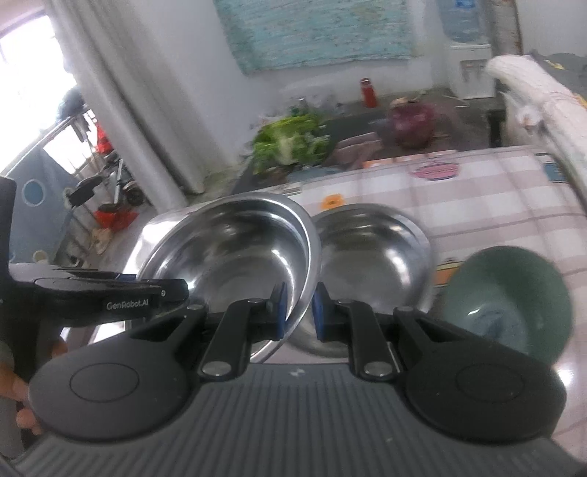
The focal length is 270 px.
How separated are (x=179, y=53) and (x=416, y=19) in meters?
1.487

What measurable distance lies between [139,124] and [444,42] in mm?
1917

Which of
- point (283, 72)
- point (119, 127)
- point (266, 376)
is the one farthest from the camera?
point (283, 72)

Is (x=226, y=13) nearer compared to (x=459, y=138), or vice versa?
(x=459, y=138)

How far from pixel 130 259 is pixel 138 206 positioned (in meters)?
1.852

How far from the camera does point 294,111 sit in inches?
68.40

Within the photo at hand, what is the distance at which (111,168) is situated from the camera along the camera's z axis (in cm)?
176.7

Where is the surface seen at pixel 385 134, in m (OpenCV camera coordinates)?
(0.195, -0.198, 0.559)

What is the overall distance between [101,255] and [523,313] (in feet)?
7.739

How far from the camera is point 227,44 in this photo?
1.663 meters

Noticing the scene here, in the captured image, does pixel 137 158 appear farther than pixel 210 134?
No

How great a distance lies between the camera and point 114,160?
1.773m

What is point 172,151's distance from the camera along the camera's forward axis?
4.902 feet

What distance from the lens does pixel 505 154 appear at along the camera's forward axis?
0.316 m

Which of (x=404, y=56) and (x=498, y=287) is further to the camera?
(x=404, y=56)

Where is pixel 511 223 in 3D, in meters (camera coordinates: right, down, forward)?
(0.242, -0.001, 0.240)

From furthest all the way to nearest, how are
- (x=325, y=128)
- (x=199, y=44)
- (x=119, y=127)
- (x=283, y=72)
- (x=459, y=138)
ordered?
(x=283, y=72) > (x=199, y=44) > (x=119, y=127) > (x=325, y=128) > (x=459, y=138)

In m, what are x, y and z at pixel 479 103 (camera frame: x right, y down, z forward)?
(1.100, -0.730, 1.268)

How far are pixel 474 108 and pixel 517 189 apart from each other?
140.4 cm

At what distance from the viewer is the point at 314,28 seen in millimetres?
1464

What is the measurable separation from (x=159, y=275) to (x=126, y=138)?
1483 millimetres

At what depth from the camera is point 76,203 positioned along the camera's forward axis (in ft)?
5.055

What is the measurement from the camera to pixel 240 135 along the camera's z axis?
180.2cm
